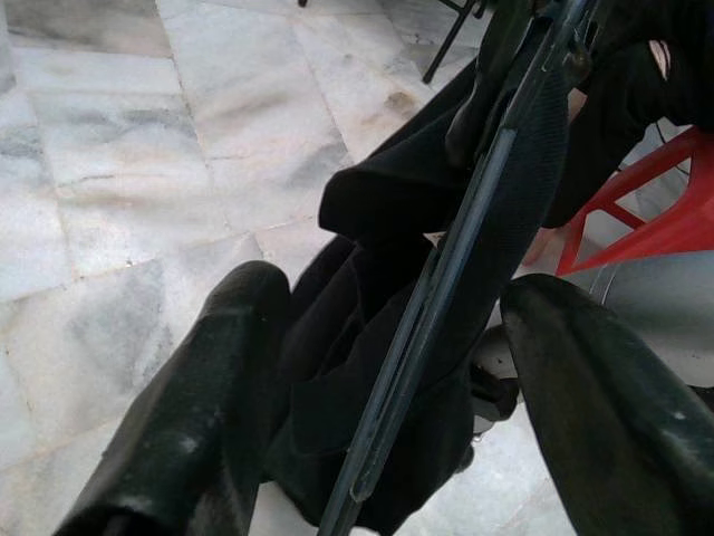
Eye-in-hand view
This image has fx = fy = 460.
Question: If you measured straight from the spot at [88, 343] to the spot at [132, 419] with a ruler, what would you get?
Answer: 81.9 centimeters

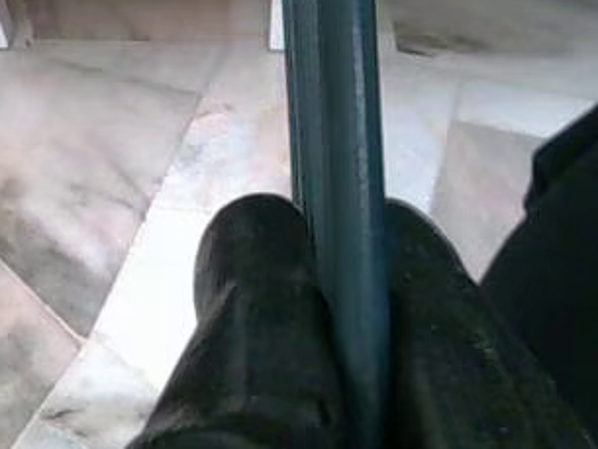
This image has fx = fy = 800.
Question: If you measured straight from the spot at [14, 432] to the spot at [236, 46] with a ruler, what would you get?
Answer: 58.7 centimeters

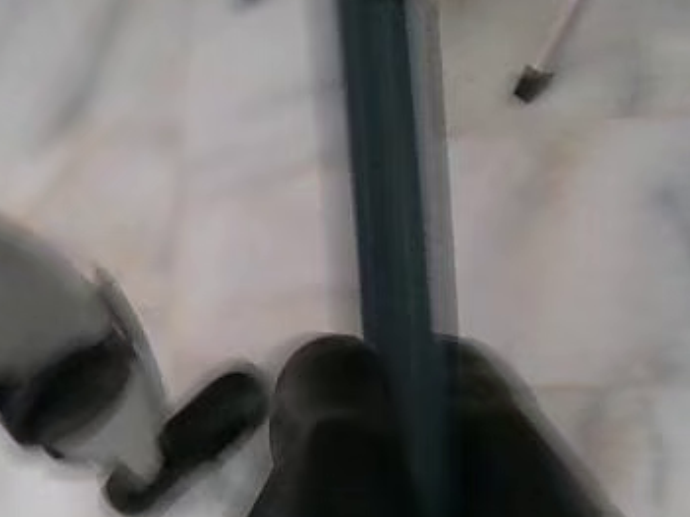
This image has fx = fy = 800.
Question: If you measured straight from the spot at [624, 403] to the spot at [97, 354] with a ruler, what would you get?
Answer: 48.0 centimeters

